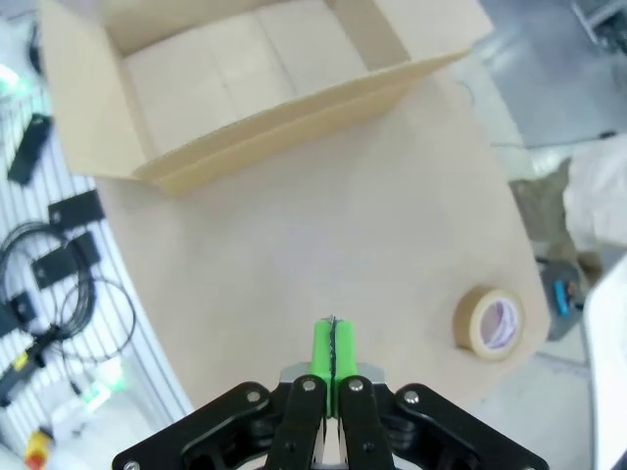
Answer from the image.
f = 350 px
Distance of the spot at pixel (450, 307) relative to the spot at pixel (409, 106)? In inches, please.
12.6 in
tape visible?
yep
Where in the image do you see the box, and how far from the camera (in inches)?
(236, 77), 18.4 in
